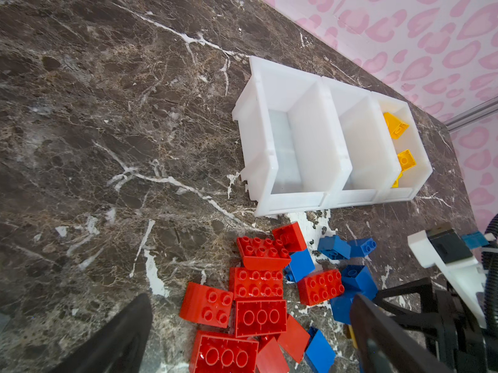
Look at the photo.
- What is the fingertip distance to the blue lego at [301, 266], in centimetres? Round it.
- 20cm.
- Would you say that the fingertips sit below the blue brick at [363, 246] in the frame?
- Yes.
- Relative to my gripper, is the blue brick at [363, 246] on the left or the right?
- Right.
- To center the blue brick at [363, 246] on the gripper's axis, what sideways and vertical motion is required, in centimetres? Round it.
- 17cm right / 13cm down.
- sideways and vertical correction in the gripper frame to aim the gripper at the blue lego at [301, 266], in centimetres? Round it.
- 7cm right / 13cm down.
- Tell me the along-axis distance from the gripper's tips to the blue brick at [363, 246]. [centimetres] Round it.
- 18cm.
